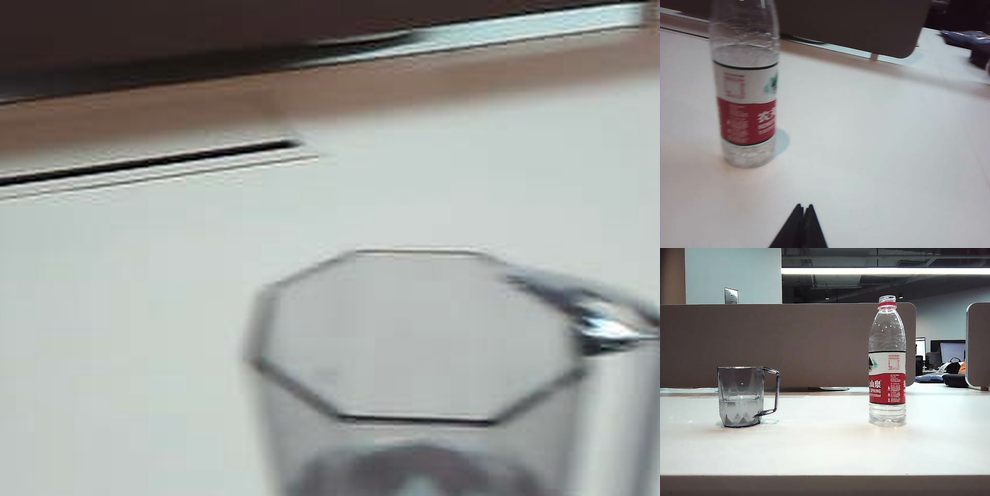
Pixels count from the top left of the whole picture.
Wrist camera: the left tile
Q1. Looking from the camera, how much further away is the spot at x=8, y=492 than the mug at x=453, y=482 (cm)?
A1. 13

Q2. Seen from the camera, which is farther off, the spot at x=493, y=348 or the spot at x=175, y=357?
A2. spot at x=175, y=357

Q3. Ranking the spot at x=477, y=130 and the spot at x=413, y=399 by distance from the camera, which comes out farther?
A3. spot at x=477, y=130

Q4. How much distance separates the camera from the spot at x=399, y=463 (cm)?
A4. 22

